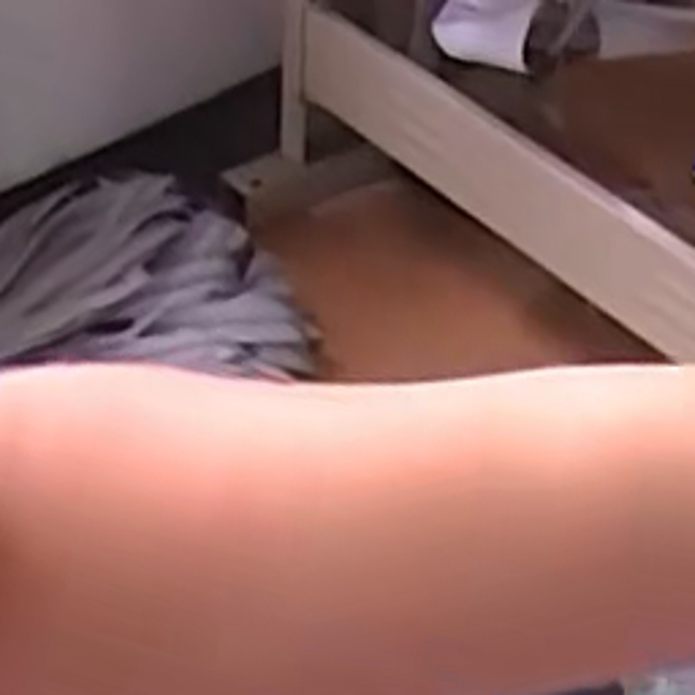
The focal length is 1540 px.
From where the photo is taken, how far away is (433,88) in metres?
1.391

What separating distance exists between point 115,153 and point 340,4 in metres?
0.380

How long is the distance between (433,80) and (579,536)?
1.138 meters

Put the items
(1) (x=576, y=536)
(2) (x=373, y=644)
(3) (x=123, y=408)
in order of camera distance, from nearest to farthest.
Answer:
(1) (x=576, y=536) → (2) (x=373, y=644) → (3) (x=123, y=408)

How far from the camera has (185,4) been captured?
58.63 inches

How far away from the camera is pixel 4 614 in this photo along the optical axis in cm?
35.7

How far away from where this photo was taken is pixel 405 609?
313mm

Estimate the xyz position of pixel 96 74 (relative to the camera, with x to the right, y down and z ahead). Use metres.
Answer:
(-0.260, -0.283, 1.581)

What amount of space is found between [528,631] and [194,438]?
0.290 ft

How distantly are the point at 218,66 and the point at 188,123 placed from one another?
105 mm

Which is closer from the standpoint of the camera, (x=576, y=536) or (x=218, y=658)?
(x=576, y=536)

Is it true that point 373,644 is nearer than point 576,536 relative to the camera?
No

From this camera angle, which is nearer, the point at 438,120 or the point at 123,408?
the point at 123,408

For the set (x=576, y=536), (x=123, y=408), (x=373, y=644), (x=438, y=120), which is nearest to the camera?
(x=576, y=536)

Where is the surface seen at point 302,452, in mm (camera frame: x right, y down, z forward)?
(-10, 22, 330)

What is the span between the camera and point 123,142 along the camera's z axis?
5.480 feet

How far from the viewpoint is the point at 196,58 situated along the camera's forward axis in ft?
5.092

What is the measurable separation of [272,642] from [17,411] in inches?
3.36

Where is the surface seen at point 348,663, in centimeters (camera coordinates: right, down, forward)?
(0.0, 6.6, 32.4)

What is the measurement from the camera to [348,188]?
156.9 centimetres

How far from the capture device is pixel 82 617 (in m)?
0.348

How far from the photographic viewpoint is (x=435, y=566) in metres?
0.308
